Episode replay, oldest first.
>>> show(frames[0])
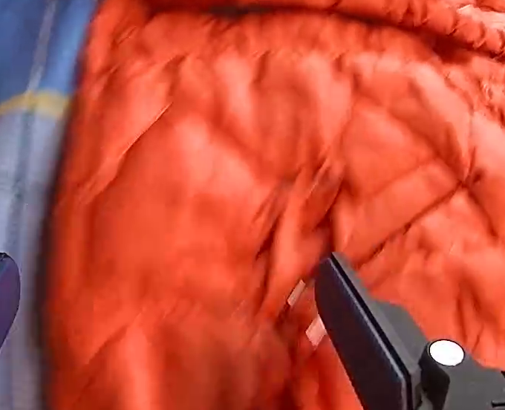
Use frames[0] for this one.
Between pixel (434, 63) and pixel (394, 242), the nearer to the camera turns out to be pixel (394, 242).
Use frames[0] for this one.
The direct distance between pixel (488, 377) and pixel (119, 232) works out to 0.119 m.
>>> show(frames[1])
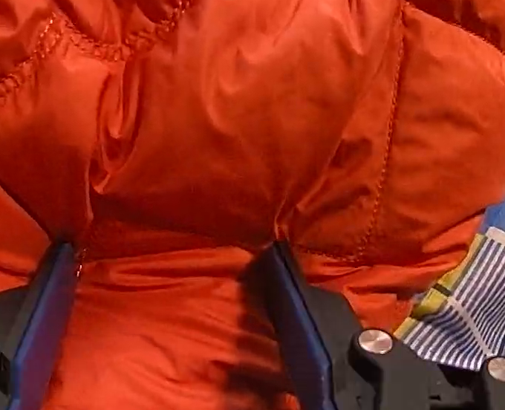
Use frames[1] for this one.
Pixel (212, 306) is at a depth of 0.113 m.
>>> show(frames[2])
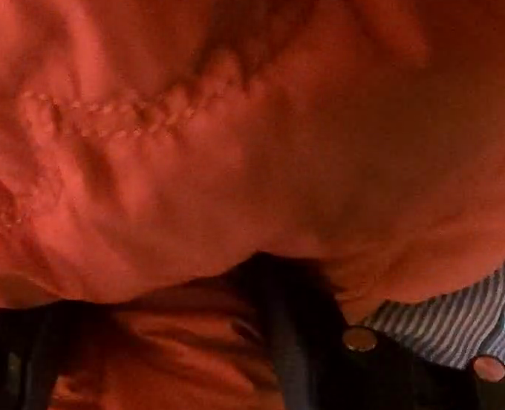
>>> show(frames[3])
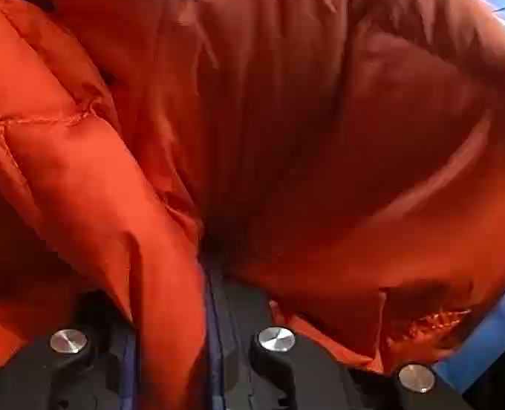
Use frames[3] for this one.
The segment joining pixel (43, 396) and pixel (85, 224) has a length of 0.034 m.
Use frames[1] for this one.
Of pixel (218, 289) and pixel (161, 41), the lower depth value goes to pixel (161, 41).
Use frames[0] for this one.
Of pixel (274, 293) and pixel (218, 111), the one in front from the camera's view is pixel (274, 293).
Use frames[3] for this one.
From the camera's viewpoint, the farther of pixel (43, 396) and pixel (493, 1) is pixel (493, 1).
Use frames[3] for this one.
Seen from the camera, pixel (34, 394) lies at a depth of 0.065 m.
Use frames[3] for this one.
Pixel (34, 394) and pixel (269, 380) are 0.042 m apart.
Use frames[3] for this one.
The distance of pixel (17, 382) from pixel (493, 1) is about 0.731 m.
